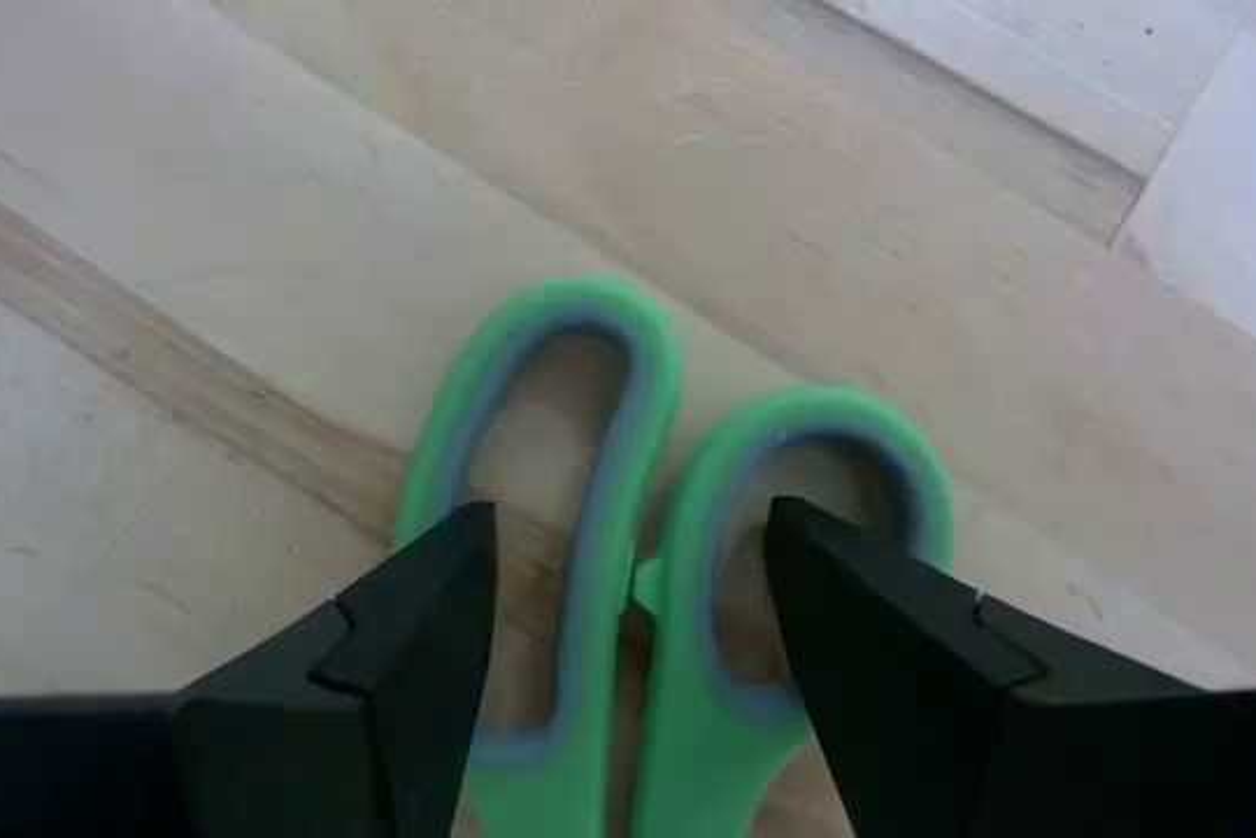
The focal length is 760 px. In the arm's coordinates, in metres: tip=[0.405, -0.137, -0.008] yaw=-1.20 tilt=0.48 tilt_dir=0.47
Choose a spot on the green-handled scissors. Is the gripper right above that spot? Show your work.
Green-handled scissors: pixel (724, 722)
Going straight down, the gripper lands at: (650, 543)
Offset right in the image ≈ 0.008 m
Offset up in the image ≈ -0.023 m
Image right, in the arm's axes = (cos(yaw), sin(yaw)) = (cos(-1.20), sin(-1.20)) = (0.362, -0.932)
Image up, in the arm's axes = (-sin(yaw), cos(yaw)) = (0.932, 0.362)
Move = offset right × image right + offset up × image up = 0.008 × (0.362, -0.932) + (-0.023) × (0.932, 0.362) = (-0.019, -0.016) m
Target = tip + move = (0.405, -0.137) + (-0.019, -0.016) = (0.386, -0.153) m
Distance to move = √((-0.019)² + (-0.016)²) = 0.025 m
Lined up (within 0.02 m)? 0.025 ≥ 0.02, so no
